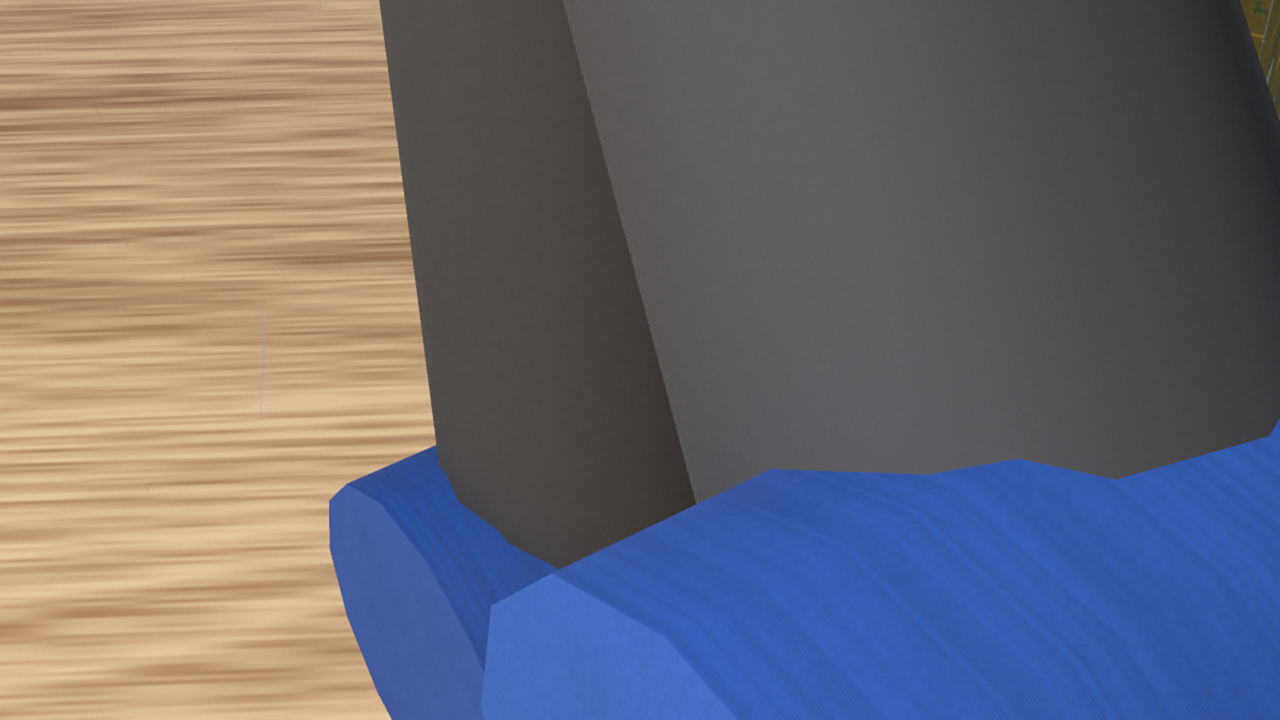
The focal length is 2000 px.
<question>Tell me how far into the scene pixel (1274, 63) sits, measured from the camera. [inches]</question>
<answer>Measured from the camera, pixel (1274, 63) is 28.2 in away.</answer>
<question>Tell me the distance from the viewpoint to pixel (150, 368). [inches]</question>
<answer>Measured from the camera, pixel (150, 368) is 28.6 in away.</answer>
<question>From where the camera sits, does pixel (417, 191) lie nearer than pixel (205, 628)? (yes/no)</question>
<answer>Yes.</answer>
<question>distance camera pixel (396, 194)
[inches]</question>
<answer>From where the picture was taken, pixel (396, 194) is about 31.7 in away.</answer>
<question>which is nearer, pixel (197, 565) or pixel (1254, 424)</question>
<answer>Between pixel (197, 565) and pixel (1254, 424), the one that comes first in depth is pixel (1254, 424).</answer>
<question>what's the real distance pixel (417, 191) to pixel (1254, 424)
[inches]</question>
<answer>The real-world distance between pixel (417, 191) and pixel (1254, 424) is approximately 9.3 in.</answer>
